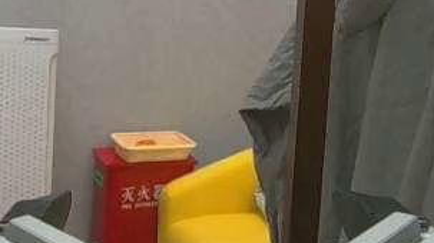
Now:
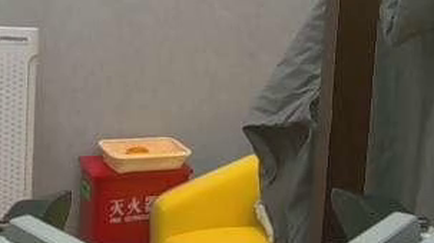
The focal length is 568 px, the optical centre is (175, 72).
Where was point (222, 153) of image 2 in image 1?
[223, 148]
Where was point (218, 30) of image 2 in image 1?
[221, 32]
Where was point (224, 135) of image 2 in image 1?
[224, 130]
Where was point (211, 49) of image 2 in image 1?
[215, 49]
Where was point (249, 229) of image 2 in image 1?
[250, 216]
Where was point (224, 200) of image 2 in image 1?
[226, 189]
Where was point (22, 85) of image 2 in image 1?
[43, 80]
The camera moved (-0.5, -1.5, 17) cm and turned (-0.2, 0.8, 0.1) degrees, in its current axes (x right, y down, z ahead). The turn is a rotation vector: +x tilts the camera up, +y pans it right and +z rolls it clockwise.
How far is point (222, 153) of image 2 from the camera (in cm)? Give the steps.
Match in image 1: (223, 148)
Lens distortion: small
With the camera's turn undone = (223, 148) rotated by (0.2, -0.8, -0.1) degrees = (215, 146)
Disparity in x = 215 - 222 = -7 px, too small to triangulate
Depth: about 222.3 cm
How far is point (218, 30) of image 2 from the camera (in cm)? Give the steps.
Match in image 1: (221, 32)
Lens distortion: small
With the camera's turn undone = (221, 32) rotated by (0.2, -0.8, -0.1) degrees = (213, 30)
Disparity in x = 213 - 218 = -5 px, too small to triangulate
Depth: about 215.5 cm
